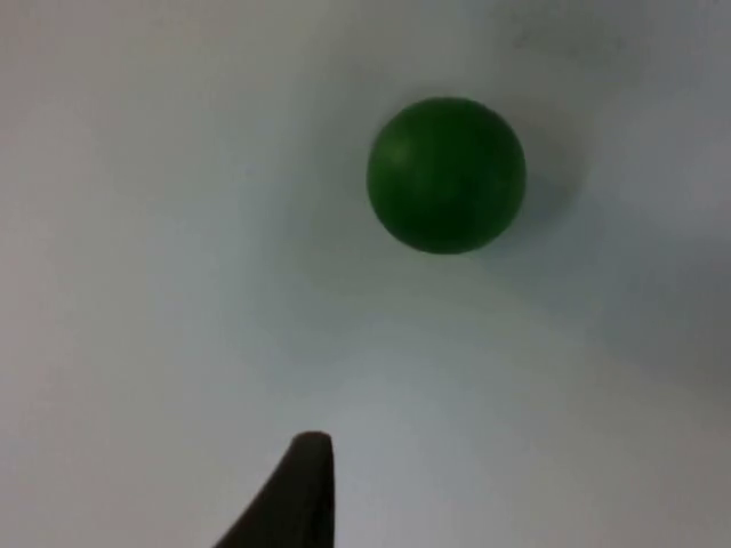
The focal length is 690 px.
the green ball at [448, 159] how wide
about 44 millimetres
